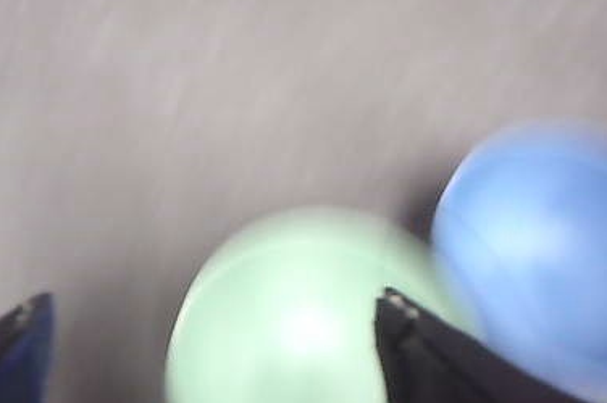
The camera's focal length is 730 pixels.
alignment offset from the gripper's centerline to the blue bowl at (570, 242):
Right 9 in / down 5 in.
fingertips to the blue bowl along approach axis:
12 in.
